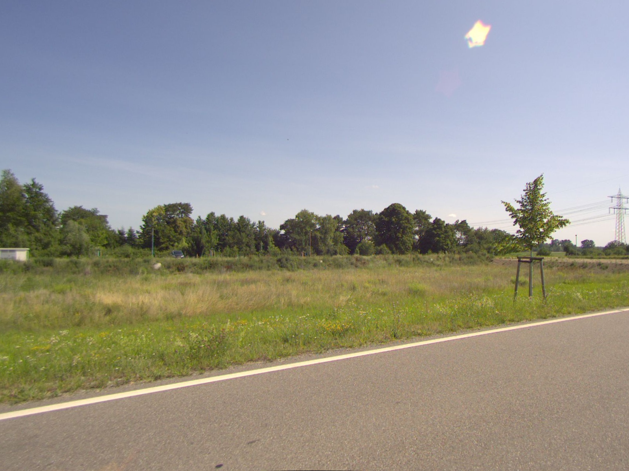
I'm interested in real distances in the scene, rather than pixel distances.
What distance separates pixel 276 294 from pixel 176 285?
9.31 m

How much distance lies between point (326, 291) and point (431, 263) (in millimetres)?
43896

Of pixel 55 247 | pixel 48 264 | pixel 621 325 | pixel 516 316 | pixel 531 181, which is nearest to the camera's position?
pixel 621 325

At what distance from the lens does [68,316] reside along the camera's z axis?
58.0 ft

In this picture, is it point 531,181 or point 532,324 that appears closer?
point 532,324

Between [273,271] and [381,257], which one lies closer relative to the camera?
[273,271]

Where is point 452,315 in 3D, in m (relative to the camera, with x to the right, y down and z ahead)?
(2.73, 1.52, 7.62)

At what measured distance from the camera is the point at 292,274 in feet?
145

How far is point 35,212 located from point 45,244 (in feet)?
17.4

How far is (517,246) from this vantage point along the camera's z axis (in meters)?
12.8

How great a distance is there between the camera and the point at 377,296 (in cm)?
2653

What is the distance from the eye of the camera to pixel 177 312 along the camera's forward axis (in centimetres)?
2007

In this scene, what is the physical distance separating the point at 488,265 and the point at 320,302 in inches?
1849

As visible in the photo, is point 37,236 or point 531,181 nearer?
point 531,181

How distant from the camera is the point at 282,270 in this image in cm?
4737

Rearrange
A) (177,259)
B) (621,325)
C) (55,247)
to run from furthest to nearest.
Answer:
(55,247) > (177,259) > (621,325)

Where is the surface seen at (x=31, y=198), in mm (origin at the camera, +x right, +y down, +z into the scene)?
(-47143, -5906, 64873)

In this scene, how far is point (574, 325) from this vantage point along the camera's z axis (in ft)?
22.6

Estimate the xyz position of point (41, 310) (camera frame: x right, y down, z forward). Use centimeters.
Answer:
(-1262, 331, 1792)

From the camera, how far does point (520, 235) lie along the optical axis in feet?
40.8

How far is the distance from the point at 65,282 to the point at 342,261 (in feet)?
130

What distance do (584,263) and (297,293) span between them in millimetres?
52006

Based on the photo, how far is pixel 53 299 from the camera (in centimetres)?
1953
